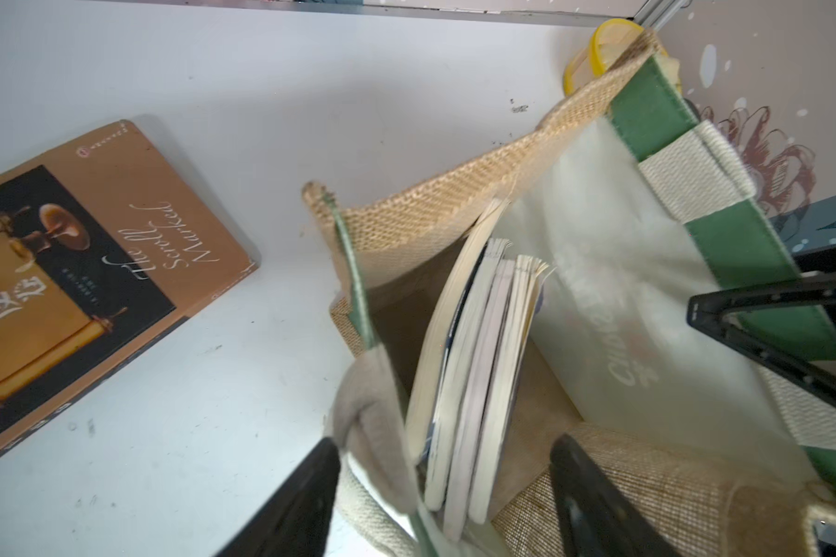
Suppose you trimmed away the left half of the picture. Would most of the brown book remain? no
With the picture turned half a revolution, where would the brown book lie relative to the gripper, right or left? right
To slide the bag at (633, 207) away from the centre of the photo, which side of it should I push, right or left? left
